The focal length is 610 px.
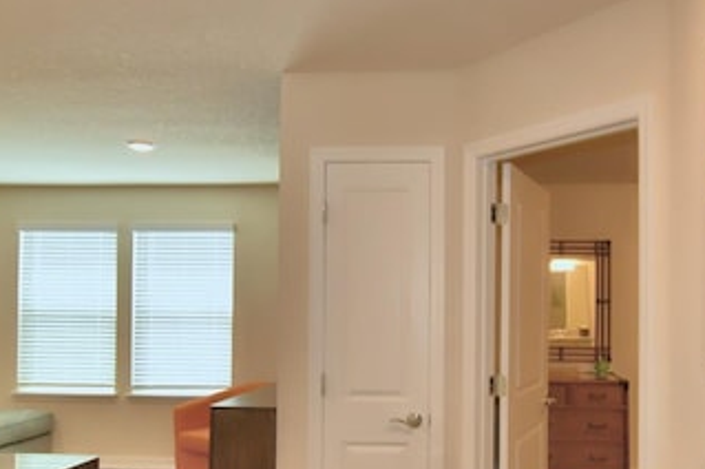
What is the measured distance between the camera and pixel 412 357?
8.45ft

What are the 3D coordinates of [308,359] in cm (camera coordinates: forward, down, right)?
(267, 54, -17)

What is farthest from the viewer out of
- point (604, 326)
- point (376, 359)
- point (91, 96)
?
point (604, 326)

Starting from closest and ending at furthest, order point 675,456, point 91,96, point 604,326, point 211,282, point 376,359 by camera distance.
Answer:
point 675,456 → point 376,359 → point 91,96 → point 604,326 → point 211,282

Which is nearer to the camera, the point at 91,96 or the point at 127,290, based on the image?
the point at 91,96

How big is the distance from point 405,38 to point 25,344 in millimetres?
4883

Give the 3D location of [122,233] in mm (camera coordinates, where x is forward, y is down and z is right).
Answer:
(5775, 24, -1935)

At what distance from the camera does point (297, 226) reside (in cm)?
274

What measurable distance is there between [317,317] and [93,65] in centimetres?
142

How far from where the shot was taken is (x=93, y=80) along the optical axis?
10.1ft

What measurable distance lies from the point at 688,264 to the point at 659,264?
185mm

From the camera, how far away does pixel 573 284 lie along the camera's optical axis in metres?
4.69

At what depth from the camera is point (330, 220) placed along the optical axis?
2.72 meters

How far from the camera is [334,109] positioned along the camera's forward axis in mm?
2780

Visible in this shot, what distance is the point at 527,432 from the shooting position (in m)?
2.63

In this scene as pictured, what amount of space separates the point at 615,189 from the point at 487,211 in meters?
2.77

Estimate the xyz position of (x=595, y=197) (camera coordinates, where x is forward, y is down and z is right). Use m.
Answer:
(4.78, -0.30, 1.99)

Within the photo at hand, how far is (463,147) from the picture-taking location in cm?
260

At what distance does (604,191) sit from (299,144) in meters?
3.01

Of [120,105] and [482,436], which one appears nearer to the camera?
[482,436]

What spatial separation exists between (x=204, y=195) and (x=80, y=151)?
130 centimetres

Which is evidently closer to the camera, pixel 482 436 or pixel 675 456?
pixel 675 456

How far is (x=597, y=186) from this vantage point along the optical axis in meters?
4.79
